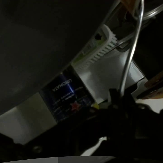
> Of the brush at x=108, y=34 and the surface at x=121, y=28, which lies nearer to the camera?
The brush at x=108, y=34.
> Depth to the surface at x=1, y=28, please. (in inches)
4.5 inches.
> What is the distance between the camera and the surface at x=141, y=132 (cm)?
10.8 centimeters.
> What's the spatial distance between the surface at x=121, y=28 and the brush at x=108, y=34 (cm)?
15.1 centimeters.
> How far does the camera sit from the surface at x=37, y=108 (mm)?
269 millimeters.
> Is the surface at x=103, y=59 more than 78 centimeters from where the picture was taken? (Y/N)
N.
